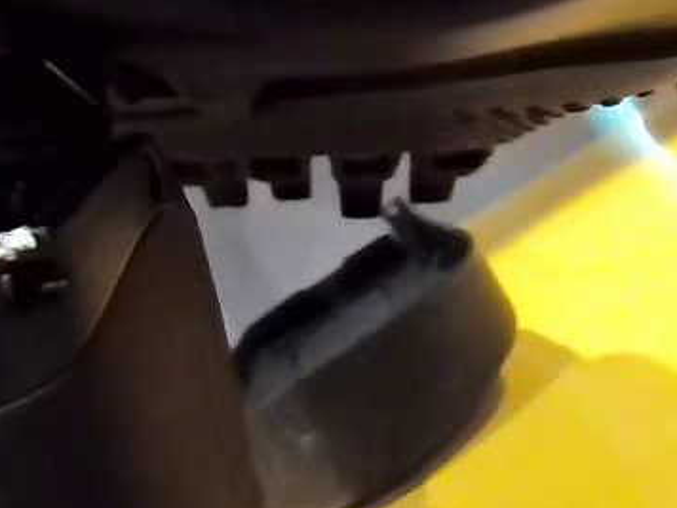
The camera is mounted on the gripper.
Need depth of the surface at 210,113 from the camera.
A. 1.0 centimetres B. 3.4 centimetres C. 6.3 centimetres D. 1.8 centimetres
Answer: C.
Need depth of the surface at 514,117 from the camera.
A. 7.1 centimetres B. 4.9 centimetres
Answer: A.
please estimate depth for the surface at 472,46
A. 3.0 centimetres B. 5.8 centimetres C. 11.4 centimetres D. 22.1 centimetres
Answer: B.
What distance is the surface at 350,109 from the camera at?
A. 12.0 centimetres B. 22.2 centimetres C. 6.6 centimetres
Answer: C.
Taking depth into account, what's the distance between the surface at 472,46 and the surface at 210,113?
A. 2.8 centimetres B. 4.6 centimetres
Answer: A.
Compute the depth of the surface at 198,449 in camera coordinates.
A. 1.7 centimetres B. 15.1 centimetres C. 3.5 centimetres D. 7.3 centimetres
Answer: D.
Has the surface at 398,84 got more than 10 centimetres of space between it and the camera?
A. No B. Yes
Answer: A.
